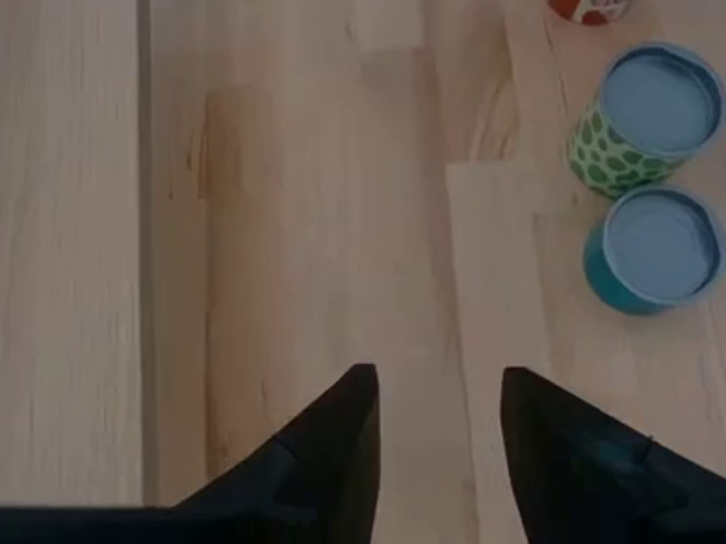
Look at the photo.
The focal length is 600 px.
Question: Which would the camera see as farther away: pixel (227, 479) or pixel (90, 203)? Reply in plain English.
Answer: Pixel (90, 203) is farther.

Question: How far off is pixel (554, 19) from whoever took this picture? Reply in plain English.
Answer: The depth is 37.3 centimeters.

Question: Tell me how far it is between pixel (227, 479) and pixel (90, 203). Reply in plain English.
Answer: Around 15.4 centimeters.

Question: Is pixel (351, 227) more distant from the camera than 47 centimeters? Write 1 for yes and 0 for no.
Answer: 0

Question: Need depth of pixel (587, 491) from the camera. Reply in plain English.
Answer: It's 7.0 centimeters away.

